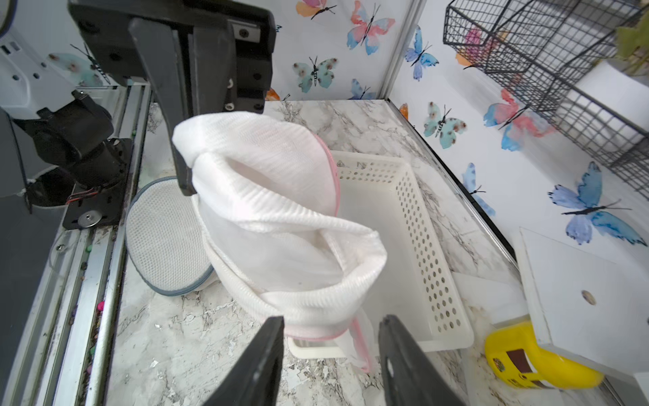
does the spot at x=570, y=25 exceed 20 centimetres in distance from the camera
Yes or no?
yes
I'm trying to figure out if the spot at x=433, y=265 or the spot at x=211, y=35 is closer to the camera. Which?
the spot at x=211, y=35
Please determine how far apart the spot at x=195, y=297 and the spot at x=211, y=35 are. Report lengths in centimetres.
~34.7 centimetres
